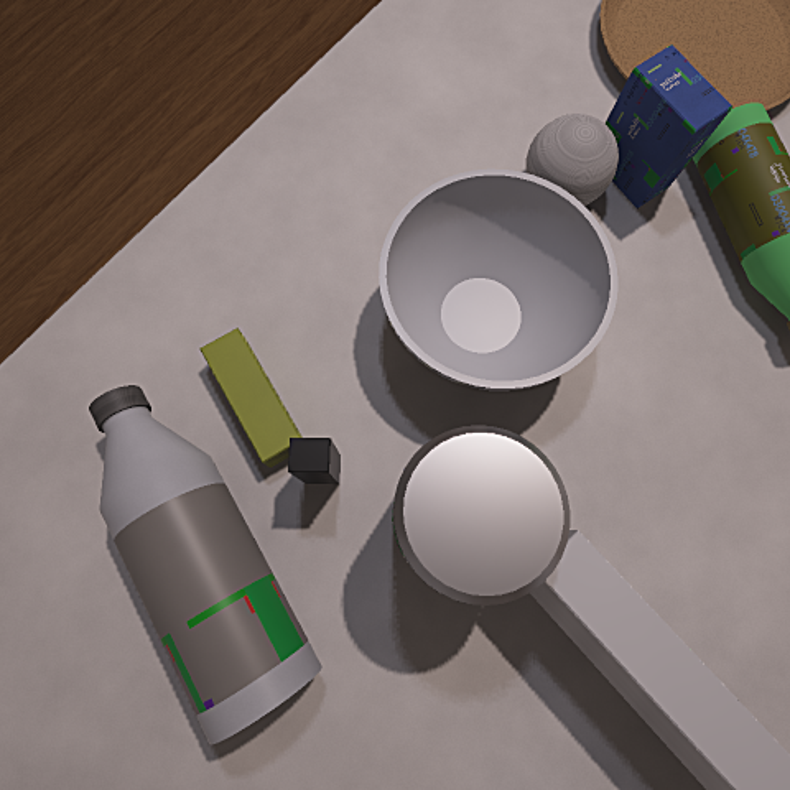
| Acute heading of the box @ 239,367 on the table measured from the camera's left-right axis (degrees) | 59 |
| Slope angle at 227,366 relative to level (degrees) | 0 |
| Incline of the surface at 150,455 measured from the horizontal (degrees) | 35 |
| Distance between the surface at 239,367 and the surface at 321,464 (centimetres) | 9.3 |
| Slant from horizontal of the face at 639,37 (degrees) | 0 |
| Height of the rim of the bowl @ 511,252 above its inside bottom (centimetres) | 6.0 |
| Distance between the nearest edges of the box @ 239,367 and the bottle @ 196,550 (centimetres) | 2.3 |
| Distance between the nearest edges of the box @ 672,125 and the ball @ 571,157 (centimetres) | 0.6 |
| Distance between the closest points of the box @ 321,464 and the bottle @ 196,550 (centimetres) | 3.6 |
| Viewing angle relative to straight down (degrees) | 14 |
